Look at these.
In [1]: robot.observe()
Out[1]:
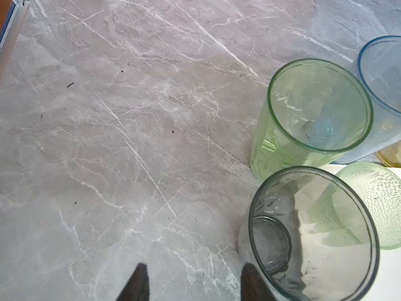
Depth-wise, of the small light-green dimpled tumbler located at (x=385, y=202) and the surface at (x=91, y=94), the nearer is the small light-green dimpled tumbler located at (x=385, y=202).
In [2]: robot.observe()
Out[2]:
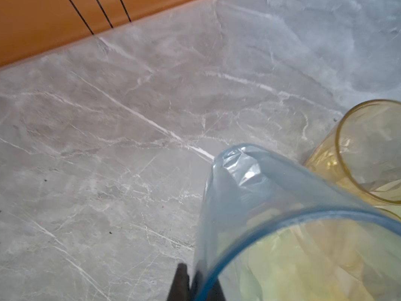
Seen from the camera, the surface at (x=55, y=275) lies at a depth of 34.3 cm.
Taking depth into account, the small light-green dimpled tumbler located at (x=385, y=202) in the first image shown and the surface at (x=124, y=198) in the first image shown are 28.6 cm apart.
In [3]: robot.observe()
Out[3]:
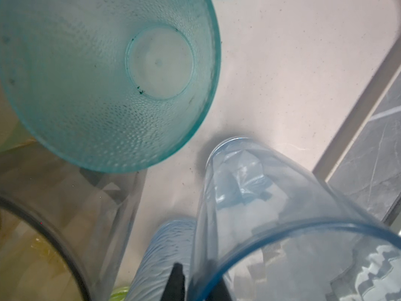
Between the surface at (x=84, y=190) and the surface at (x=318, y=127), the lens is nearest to the surface at (x=84, y=190).
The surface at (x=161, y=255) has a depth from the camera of 18.1 cm.
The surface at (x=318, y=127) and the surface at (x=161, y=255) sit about 15.2 cm from each other.
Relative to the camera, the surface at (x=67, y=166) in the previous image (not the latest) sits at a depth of 37.7 cm.
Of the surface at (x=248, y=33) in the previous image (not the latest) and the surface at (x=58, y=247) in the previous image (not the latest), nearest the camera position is the surface at (x=58, y=247) in the previous image (not the latest).
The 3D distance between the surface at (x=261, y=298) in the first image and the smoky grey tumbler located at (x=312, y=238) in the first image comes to 21.3 cm.
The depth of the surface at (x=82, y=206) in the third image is 9.3 cm.
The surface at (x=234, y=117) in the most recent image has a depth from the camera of 20.4 cm.
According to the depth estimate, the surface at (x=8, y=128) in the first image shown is 34.4 cm from the camera.
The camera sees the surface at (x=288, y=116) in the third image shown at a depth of 20.3 cm.
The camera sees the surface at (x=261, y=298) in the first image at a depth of 7.7 cm.
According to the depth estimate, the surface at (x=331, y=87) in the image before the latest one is 37.3 cm from the camera.
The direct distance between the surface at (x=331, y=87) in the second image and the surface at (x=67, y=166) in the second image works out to 40.8 cm.
